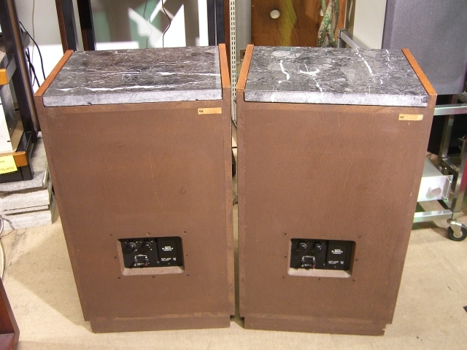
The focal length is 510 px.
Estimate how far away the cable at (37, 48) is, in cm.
242.0
